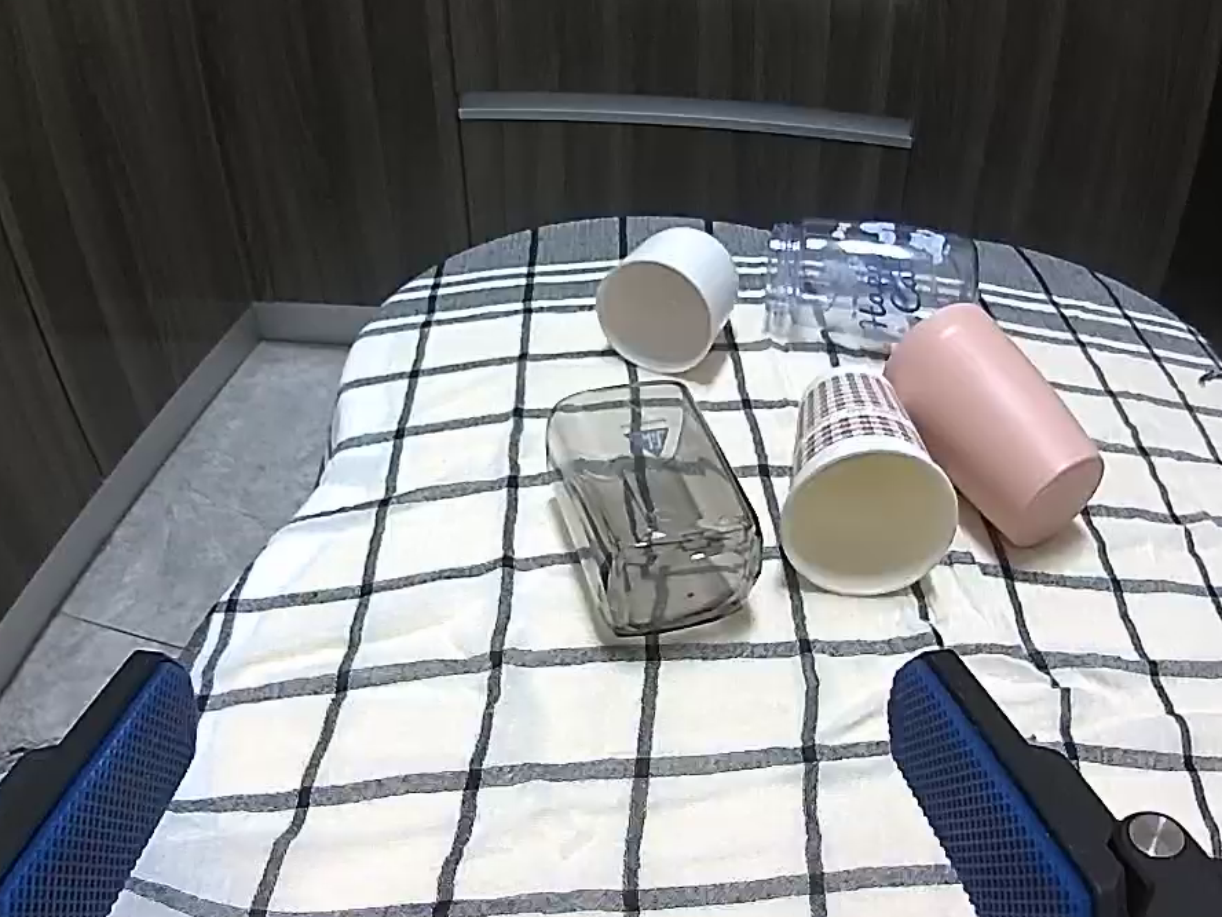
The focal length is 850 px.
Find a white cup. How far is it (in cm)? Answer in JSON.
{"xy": [666, 314], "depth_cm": 44.9}
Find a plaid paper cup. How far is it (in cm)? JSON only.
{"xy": [863, 483], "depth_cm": 31.4}
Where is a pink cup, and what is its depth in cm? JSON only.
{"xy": [994, 422], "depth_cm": 34.3}
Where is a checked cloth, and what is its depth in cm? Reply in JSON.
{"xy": [553, 862], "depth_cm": 25.2}
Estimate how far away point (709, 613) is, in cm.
32.2
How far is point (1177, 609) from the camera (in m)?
0.306
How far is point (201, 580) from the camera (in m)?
1.012
